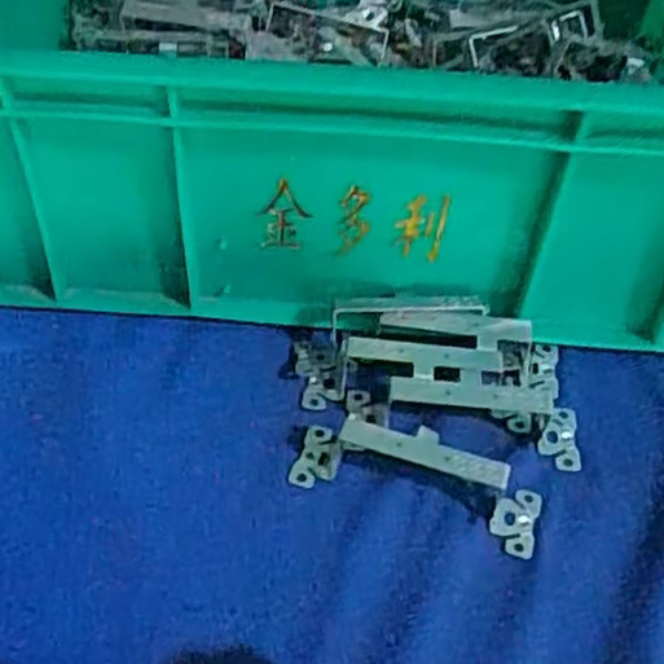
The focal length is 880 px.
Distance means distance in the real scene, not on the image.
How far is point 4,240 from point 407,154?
0.195 meters

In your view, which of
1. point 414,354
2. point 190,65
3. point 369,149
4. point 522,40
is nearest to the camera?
point 190,65

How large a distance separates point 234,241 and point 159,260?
0.042m

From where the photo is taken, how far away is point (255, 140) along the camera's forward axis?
0.359m

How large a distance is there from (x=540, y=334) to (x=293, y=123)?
0.549 ft

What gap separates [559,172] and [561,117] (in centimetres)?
2.7

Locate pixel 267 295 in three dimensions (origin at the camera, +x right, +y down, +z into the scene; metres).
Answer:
(-0.033, -0.018, 0.439)

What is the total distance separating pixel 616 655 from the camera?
13.55 inches

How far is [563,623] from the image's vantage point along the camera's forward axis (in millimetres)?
351

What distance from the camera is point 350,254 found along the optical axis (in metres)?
0.415

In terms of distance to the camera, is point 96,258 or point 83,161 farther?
point 96,258

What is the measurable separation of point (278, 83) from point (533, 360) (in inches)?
7.35

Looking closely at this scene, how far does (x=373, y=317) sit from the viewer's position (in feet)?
1.382

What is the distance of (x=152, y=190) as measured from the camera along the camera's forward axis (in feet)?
1.273

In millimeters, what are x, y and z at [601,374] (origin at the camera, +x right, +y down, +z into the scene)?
(129, 21, 433)

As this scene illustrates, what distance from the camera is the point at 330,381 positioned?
1.381 ft

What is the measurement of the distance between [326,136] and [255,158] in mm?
32

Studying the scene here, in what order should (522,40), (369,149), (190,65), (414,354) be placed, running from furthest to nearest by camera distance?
(522,40) → (414,354) → (369,149) → (190,65)

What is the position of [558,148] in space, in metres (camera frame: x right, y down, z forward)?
(0.089, -0.072, 0.354)

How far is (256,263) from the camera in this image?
423 millimetres

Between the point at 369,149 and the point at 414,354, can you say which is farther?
the point at 414,354

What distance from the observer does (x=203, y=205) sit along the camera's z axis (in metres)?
0.394

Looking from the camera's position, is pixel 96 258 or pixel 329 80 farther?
pixel 96 258
